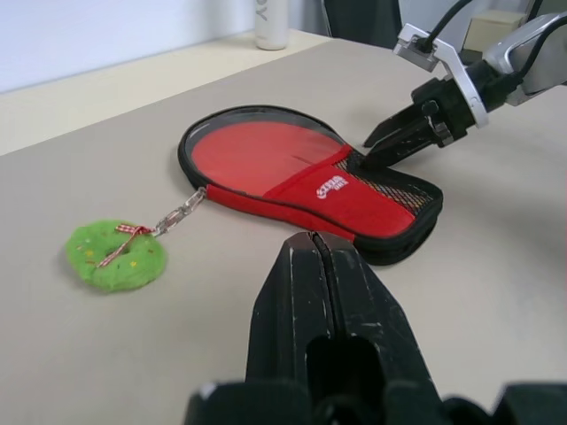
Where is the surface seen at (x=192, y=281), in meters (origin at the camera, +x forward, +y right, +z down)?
(0.251, -0.065, 0.048)

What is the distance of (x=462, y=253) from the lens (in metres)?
0.28

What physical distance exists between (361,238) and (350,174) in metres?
0.09

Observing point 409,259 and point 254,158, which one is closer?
point 409,259

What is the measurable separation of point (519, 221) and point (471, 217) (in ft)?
0.14

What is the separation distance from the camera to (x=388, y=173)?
1.109ft

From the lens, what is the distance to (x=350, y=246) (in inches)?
3.16

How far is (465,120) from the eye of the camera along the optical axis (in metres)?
0.31

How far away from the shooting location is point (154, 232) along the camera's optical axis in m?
0.29

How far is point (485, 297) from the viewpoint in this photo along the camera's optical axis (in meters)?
0.25

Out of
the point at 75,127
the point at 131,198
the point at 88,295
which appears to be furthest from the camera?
the point at 75,127

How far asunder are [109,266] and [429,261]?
9.40 inches

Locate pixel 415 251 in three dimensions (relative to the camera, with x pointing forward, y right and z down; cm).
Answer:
(27.9, 10.6, 3.0)

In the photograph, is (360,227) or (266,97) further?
(266,97)

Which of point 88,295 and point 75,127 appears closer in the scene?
point 88,295

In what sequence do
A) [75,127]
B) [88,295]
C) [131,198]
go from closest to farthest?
[88,295]
[131,198]
[75,127]

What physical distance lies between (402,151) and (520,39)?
5.08 inches

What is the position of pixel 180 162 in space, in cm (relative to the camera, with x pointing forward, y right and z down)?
(34.9, -10.3, -5.2)

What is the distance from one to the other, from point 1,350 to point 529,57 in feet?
1.43

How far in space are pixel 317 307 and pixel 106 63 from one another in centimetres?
68.8

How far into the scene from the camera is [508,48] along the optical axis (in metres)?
0.29

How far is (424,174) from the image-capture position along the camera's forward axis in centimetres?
36.2

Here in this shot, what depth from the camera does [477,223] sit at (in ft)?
1.00
